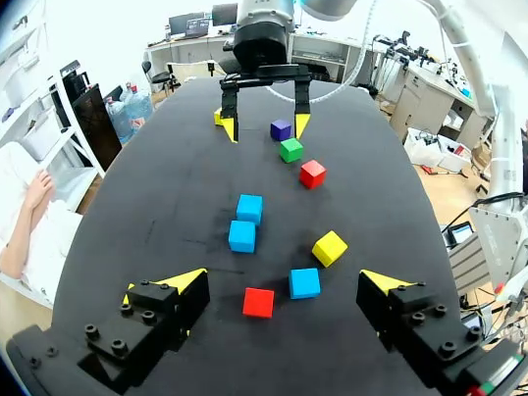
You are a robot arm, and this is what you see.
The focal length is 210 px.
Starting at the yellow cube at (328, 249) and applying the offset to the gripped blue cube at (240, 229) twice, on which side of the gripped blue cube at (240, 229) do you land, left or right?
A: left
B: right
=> A
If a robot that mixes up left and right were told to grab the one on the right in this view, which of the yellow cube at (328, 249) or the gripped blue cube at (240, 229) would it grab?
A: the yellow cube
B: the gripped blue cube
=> B
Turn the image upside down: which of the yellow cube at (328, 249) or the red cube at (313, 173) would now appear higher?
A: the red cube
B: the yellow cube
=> B
